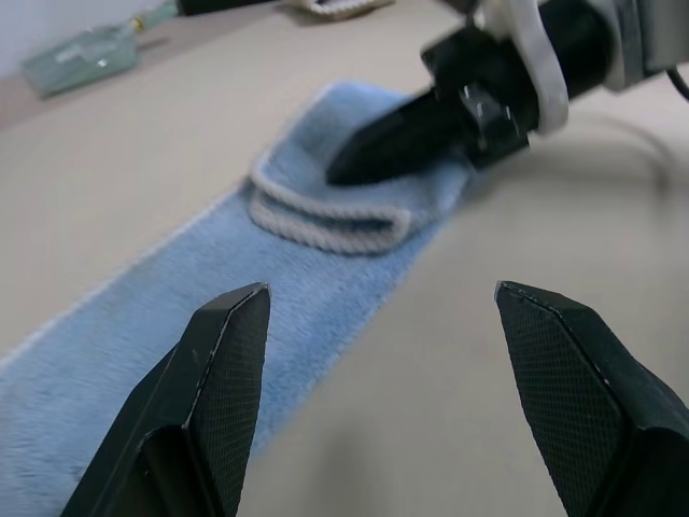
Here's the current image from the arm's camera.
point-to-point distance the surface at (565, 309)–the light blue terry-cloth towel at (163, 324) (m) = 0.158
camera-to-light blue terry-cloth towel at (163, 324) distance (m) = 0.181
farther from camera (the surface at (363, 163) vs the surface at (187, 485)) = surface at (363, 163)
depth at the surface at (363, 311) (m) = 0.177
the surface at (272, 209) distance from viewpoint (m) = 0.230
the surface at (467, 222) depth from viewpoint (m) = 0.208
